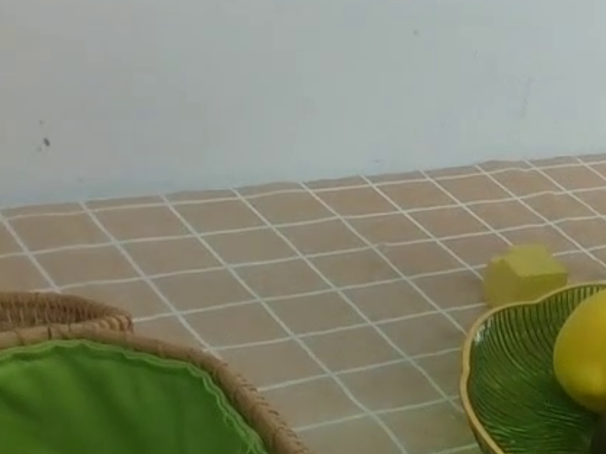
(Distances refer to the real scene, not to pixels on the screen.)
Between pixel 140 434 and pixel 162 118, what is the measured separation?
1.340 ft

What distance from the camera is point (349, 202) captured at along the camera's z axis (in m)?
0.940

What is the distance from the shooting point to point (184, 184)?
2.971ft

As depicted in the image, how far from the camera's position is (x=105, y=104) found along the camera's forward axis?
0.852 m

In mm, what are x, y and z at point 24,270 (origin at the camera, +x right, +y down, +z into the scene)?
(-153, 26, 789)

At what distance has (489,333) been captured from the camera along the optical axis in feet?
2.346

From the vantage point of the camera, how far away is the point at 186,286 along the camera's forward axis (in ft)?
2.610

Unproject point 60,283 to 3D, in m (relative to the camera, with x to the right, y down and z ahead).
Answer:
(-0.133, 0.033, 0.780)

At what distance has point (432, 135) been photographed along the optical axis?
0.991 meters

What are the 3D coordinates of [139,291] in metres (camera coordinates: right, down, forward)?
(-0.091, 0.037, 0.784)

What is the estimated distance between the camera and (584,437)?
691 mm

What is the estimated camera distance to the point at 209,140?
89.9 centimetres

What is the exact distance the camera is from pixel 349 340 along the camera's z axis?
764mm
